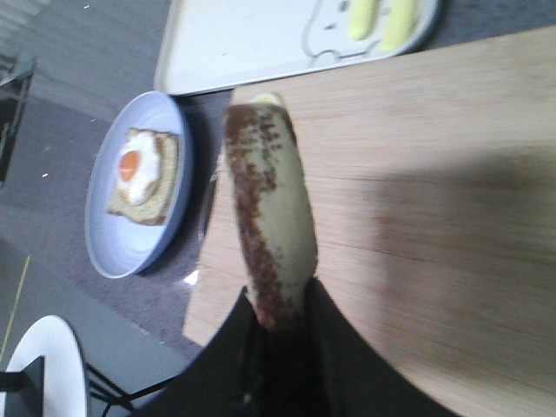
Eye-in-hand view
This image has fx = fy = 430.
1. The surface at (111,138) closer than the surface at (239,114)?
No.
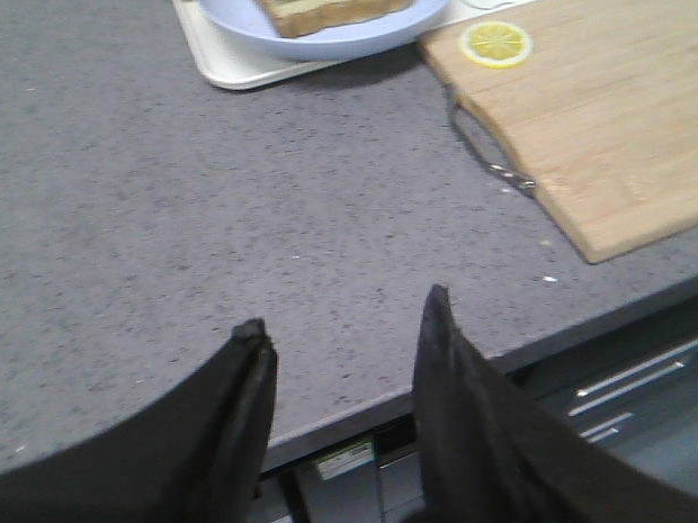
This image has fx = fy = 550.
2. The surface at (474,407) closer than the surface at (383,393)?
Yes.
